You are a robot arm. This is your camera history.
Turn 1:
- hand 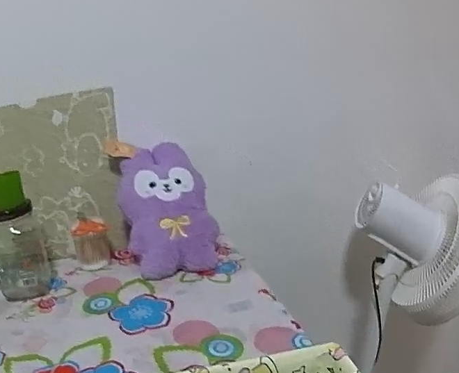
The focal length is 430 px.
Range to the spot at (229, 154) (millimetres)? From the viewpoint of this photo, the spot at (229, 154) is 766 mm away.
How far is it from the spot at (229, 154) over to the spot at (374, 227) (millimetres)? A string stretched from the spot at (229, 154) to the spot at (374, 227) would measure 280 mm.
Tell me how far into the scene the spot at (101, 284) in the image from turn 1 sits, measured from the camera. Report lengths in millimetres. The spot at (101, 284) in the image from turn 1 has a depth from the camera of 593 mm.
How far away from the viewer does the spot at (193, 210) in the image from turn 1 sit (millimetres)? From the lens, the spot at (193, 210) in the image from turn 1 is about 638 mm away.
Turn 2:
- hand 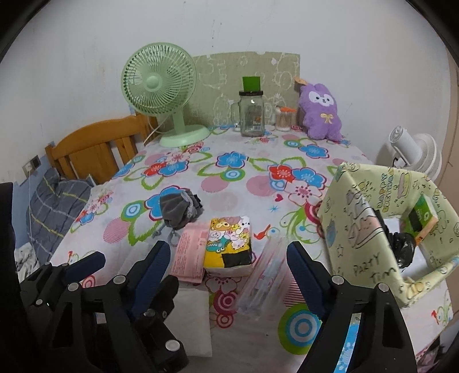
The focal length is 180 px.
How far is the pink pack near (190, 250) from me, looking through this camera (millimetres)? In this image, the depth of the pink pack near (190, 250) is roughly 206 mm.
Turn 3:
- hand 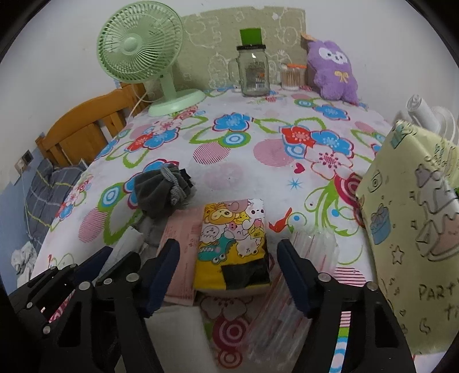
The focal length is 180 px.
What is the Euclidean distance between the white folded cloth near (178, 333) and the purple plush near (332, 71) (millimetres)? Measured point to point, the white folded cloth near (178, 333) and the purple plush near (332, 71) are 554 mm apart.
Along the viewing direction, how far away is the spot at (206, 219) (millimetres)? Relative to the camera, the spot at (206, 219) sits at a depth of 142 mm.
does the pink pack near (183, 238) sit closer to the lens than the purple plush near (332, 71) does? yes
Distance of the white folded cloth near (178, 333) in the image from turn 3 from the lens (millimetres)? The white folded cloth near (178, 333) in the image from turn 3 has a depth from the camera of 90 mm.
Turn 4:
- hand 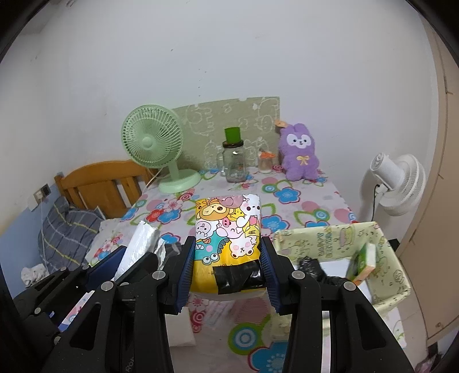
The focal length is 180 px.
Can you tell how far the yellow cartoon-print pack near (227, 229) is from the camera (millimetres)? Seen from the camera, the yellow cartoon-print pack near (227, 229) lies at a depth of 115 mm.
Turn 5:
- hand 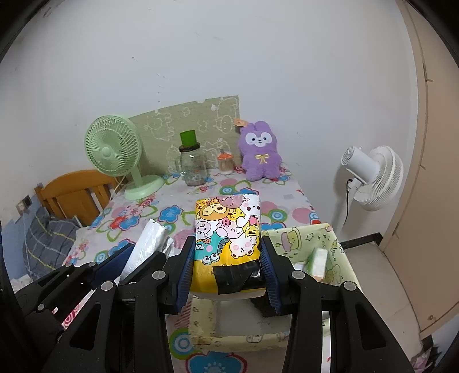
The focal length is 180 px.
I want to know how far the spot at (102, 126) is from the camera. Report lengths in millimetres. Judging by eye, the spot at (102, 126) is 403 mm from the camera.
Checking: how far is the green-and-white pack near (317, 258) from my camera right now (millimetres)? The green-and-white pack near (317, 258) lies at roughly 210 mm from the camera.
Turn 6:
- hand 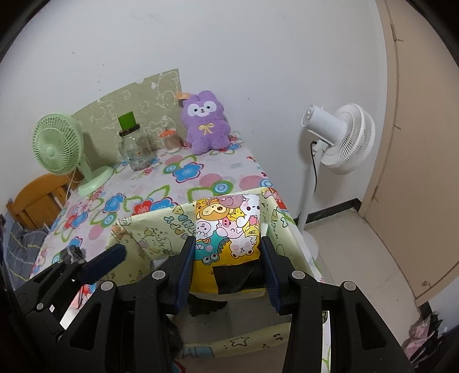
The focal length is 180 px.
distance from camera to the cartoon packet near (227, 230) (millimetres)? The camera sees the cartoon packet near (227, 230) at a depth of 116 mm.
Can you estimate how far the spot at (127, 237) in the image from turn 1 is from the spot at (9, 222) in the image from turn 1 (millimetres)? distance from the spot at (9, 222) in the image from turn 1 to the spot at (127, 237) in the image from turn 1 is roughly 239 mm
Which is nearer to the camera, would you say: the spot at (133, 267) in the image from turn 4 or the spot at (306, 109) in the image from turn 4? Looking at the spot at (133, 267) in the image from turn 4 and the spot at (306, 109) in the image from turn 4, the camera sits closer to the spot at (133, 267) in the image from turn 4.
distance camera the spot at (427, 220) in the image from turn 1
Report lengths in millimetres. The spot at (427, 220) in the image from turn 1 has a depth from the camera of 710 mm.
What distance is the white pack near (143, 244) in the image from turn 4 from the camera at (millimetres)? Seen from the camera, the white pack near (143, 244) in the image from turn 4 lies at a depth of 131 mm.
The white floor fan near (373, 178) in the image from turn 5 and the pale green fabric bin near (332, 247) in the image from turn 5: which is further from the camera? Of the two, the white floor fan near (373, 178) in the image from turn 5 and the pale green fabric bin near (332, 247) in the image from turn 5, the farther is the white floor fan.
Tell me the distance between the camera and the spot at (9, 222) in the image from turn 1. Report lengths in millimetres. Seen from the camera, the spot at (9, 222) in the image from turn 1 lies at a depth of 532 mm.
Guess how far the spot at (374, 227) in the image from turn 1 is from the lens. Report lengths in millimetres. The spot at (374, 227) in the image from turn 1 is at a depth of 713 mm.
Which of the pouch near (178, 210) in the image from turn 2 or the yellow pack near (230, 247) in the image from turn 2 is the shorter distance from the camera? Depth-wise, of the pouch near (178, 210) in the image from turn 2 and the yellow pack near (230, 247) in the image from turn 2, the nearer is the yellow pack.
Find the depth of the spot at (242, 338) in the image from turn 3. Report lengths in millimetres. The z-distance from the camera to the spot at (242, 338) in the image from turn 3 is 94 mm.
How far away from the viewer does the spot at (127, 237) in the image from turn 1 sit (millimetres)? Along the camera's viewing axis, the spot at (127, 237) in the image from turn 1 is 734 mm out.
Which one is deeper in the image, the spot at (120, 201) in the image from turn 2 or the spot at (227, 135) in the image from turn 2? Between the spot at (120, 201) in the image from turn 2 and the spot at (227, 135) in the image from turn 2, the one that lies farther from the camera is the spot at (227, 135) in the image from turn 2.
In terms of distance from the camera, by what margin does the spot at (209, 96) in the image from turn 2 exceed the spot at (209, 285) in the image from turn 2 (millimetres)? The offset in depth of the spot at (209, 96) in the image from turn 2 relative to the spot at (209, 285) in the image from turn 2 is 387 mm.
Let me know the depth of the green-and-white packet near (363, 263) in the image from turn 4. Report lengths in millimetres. From the lens, the green-and-white packet near (363, 263) in the image from turn 4 is about 199 mm away.
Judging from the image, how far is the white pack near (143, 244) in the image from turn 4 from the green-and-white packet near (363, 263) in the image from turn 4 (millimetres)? The green-and-white packet near (363, 263) in the image from turn 4 lies at a distance from the white pack near (143, 244) in the image from turn 4 of about 293 mm.
